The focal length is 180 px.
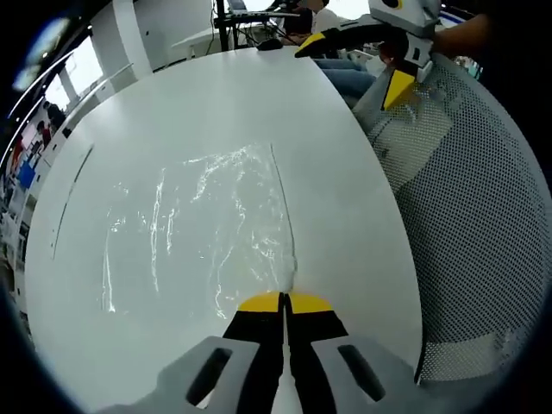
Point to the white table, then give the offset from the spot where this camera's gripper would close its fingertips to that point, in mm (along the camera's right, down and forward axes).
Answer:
(345, 198), offset (66, -59, 48)

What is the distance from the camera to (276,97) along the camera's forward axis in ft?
0.86

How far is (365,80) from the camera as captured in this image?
59.9cm

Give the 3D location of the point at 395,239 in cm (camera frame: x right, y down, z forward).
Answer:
(11.2, 3.1, 15.1)

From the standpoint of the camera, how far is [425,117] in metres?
0.15

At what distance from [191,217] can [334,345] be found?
16.3 centimetres

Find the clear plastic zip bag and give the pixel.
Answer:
(203,228)

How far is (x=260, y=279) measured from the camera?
14.0 cm

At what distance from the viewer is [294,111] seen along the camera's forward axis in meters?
0.24

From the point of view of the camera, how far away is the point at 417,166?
6.66 inches

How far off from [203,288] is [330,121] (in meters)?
0.25

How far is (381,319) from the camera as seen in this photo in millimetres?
118

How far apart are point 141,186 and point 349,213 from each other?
0.25 metres

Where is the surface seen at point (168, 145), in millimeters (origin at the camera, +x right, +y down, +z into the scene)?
(-163, -90, 218)

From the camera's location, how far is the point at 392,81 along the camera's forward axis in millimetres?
114

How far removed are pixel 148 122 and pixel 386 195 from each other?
0.41 metres

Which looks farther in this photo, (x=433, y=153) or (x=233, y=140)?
(x=233, y=140)

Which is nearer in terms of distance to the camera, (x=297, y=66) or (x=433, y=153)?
(x=433, y=153)

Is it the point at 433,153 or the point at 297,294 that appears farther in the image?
the point at 433,153
